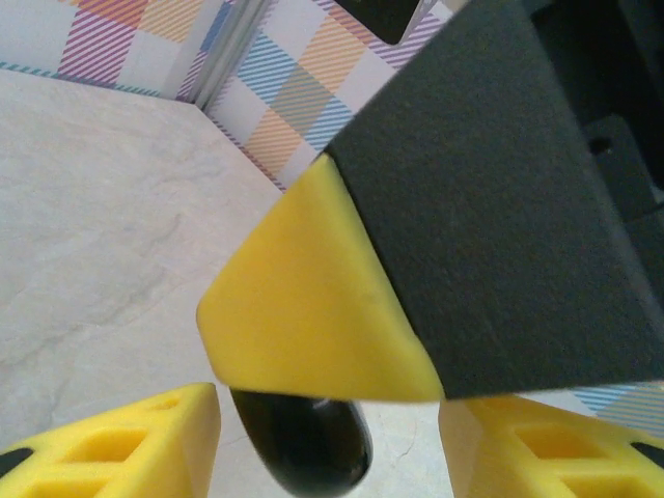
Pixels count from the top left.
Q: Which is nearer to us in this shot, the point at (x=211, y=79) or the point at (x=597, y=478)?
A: The point at (x=597, y=478) is closer to the camera.
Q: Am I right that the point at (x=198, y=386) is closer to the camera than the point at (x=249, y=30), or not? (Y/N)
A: Y
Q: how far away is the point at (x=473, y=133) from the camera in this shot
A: Maybe 1.9 inches.
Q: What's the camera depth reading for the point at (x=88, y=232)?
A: I'd say 13.8 inches.
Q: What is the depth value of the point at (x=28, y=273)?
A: 11.3 inches from the camera.
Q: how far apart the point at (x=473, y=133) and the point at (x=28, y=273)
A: approx 13.2 inches
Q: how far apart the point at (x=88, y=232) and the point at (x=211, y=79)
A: 18.5 inches
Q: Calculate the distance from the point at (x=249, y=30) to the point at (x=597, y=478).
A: Just about 30.3 inches.
